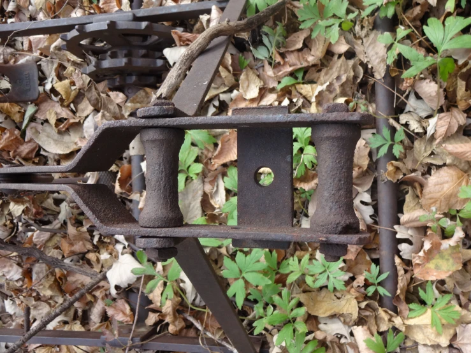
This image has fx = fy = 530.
closest to cam between the cylindrical metal roller near <334, 178> and the thin dry stick near <57, 313>?
the cylindrical metal roller

closest to cam between the flat metal bar near <250, 188> and the dried oak leaf near <331, 304>?
the flat metal bar

How long is the flat metal bar near <250, 188>, as best you can tell (inches)? No need to be exact.
around 7 inches

